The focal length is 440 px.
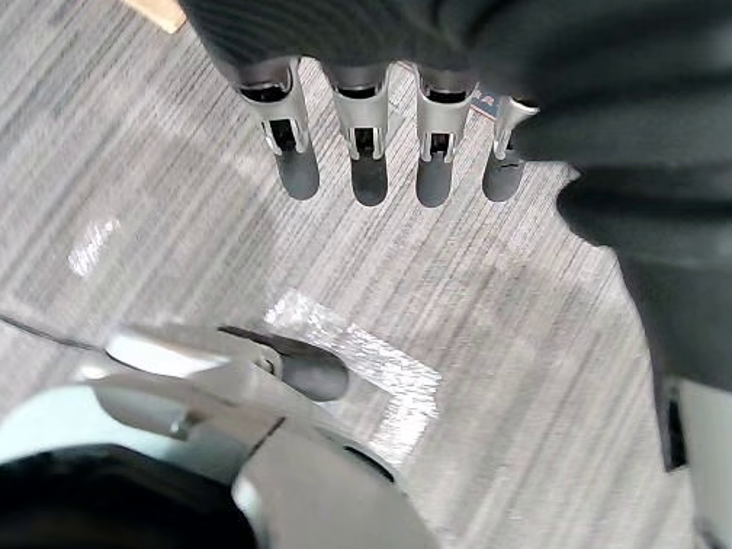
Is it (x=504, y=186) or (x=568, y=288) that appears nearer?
(x=504, y=186)

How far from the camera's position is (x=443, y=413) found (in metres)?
0.566

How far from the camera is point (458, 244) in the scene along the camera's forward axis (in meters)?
0.572

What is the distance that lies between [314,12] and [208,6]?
20 millimetres

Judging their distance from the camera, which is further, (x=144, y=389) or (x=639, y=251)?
(x=144, y=389)

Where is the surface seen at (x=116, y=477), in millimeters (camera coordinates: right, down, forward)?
(-77, 63, 147)

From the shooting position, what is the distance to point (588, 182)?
5.9cm

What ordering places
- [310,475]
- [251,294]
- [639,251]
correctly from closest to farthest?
1. [639,251]
2. [310,475]
3. [251,294]

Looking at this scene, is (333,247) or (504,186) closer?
(504,186)

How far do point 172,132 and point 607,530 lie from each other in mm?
774

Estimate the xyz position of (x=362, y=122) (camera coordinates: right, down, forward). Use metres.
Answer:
(-0.001, -0.054, 0.157)

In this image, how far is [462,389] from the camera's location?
56.7cm

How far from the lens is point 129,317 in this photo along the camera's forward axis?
56.0 centimetres

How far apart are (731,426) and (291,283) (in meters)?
0.528

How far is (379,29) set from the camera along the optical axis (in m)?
0.077

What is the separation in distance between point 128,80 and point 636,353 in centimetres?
75.5

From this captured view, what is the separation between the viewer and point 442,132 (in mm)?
153

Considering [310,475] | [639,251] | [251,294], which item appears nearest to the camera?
[639,251]

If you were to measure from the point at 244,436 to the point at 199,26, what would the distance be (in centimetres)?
12.6

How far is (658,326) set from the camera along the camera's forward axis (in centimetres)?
6.0

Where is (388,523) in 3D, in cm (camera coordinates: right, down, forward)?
(0.8, 8.7, 15.4)

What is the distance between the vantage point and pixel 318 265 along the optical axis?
1.856 feet

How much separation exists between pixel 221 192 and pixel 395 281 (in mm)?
243
